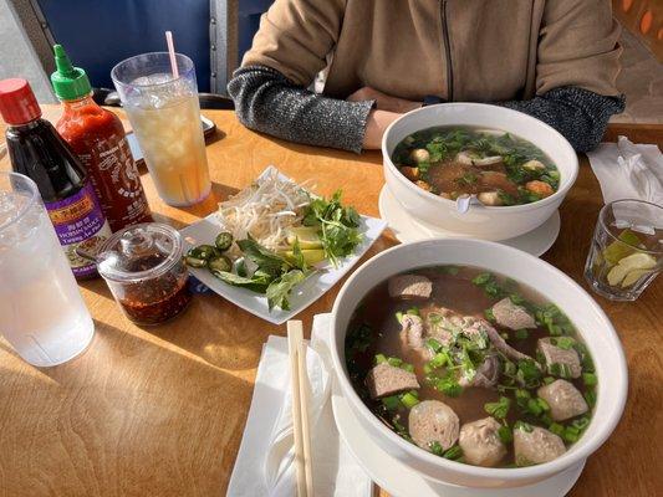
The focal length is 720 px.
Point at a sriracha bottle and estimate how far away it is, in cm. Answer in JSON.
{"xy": [98, 147], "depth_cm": 65.9}
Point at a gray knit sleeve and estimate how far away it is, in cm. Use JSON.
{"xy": [296, 111], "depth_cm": 86.4}
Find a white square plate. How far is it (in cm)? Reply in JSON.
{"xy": [300, 291], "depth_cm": 67.9}
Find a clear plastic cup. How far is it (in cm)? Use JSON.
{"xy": [166, 123], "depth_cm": 72.2}
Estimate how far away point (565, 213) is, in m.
0.773
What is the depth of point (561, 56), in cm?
92.3
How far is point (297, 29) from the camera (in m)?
0.932
